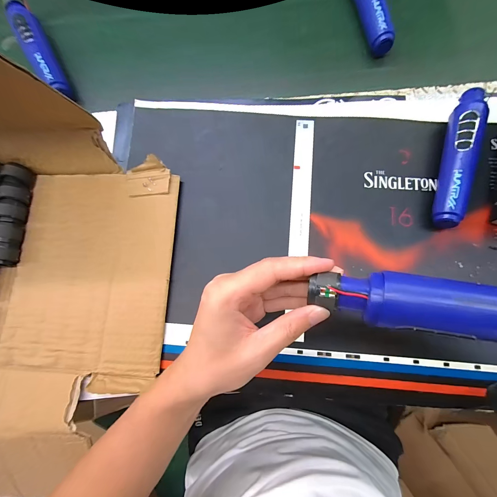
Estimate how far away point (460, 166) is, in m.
0.294
